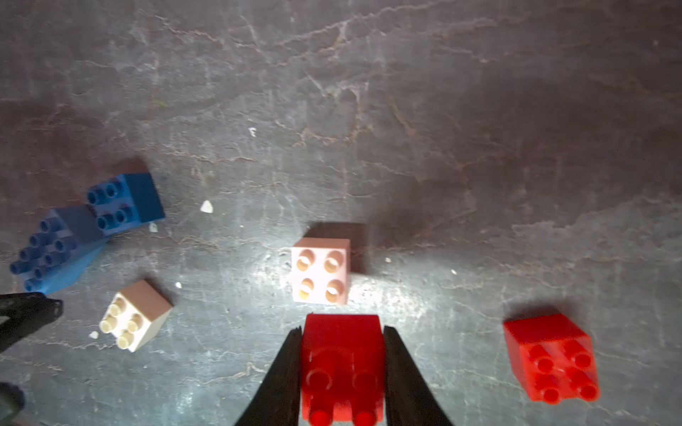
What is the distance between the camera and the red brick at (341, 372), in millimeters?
86
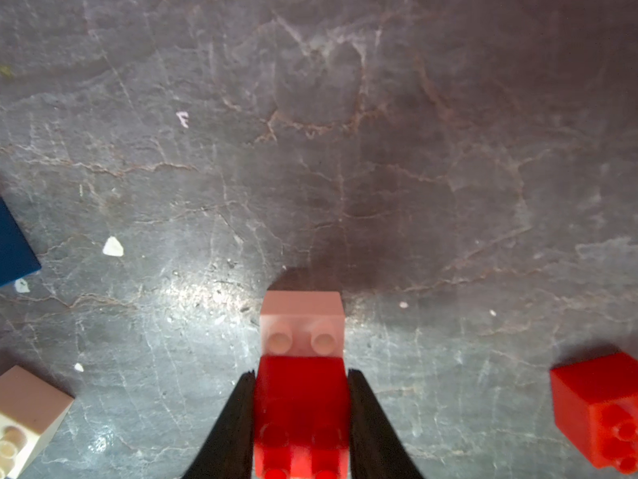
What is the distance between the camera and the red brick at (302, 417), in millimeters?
86
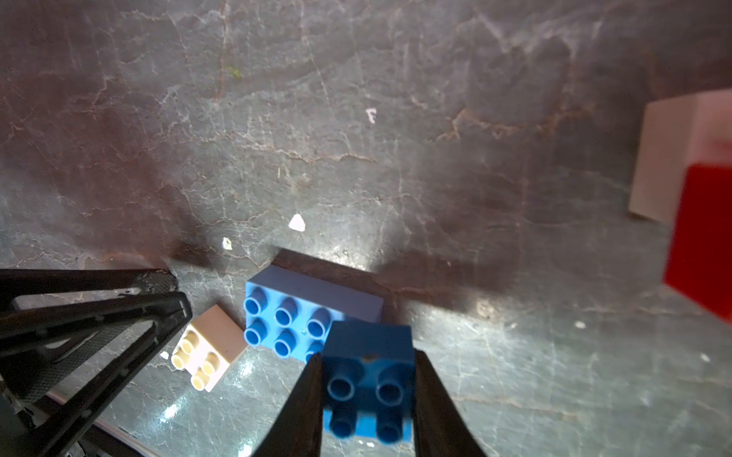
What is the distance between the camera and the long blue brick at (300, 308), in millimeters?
117
